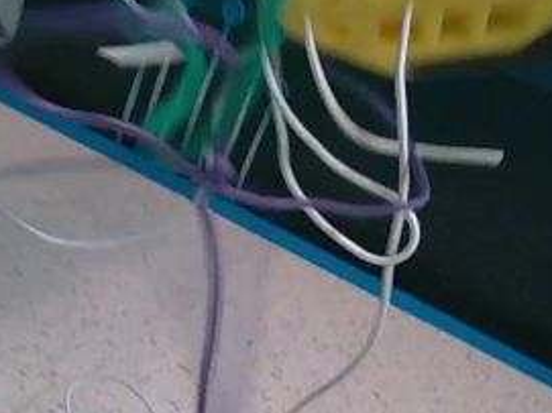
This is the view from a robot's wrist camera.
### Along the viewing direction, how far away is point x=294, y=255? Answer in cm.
58.3 centimeters.

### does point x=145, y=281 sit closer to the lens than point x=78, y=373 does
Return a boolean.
False

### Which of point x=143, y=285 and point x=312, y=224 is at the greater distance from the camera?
Point x=312, y=224.

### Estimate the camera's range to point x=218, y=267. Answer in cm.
51.4 centimeters.

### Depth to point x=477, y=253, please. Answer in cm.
60.2 centimeters.

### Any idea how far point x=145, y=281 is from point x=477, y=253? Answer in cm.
26.4 centimeters.

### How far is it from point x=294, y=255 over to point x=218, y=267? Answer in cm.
8.6 centimeters.

